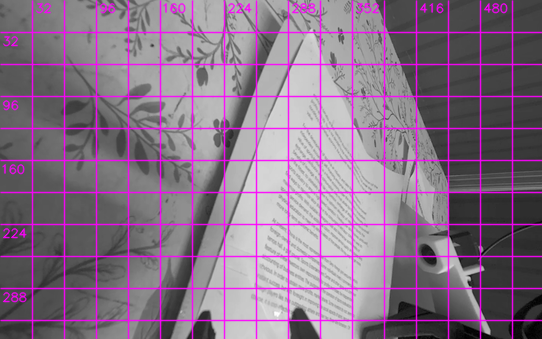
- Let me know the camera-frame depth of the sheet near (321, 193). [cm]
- About 21.7 cm
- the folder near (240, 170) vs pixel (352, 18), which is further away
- Pixel (352, 18)
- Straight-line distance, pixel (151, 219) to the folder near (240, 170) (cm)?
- About 5.8 cm
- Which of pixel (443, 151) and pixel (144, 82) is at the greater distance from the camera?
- Pixel (443, 151)
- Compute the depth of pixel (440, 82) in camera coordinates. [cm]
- About 56.8 cm
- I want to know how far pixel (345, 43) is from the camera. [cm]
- About 30.3 cm
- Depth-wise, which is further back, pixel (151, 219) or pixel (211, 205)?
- Pixel (211, 205)
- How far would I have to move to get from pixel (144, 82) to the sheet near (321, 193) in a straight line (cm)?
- About 15.3 cm
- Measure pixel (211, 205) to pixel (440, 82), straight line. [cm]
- About 60.2 cm
